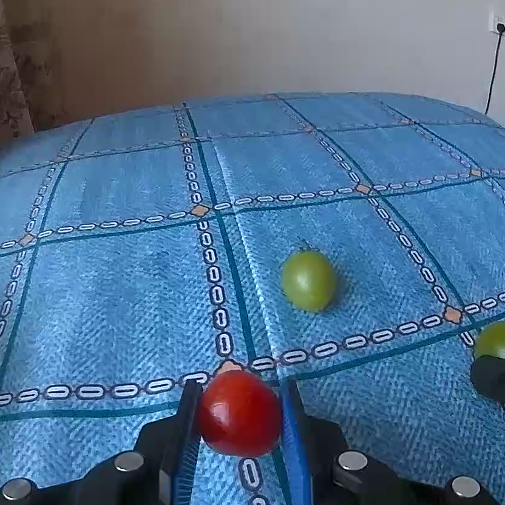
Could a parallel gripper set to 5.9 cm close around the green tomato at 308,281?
yes
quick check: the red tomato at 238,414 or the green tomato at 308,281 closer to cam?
Closer: the red tomato
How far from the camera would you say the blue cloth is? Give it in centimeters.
19.9 cm, roughly.
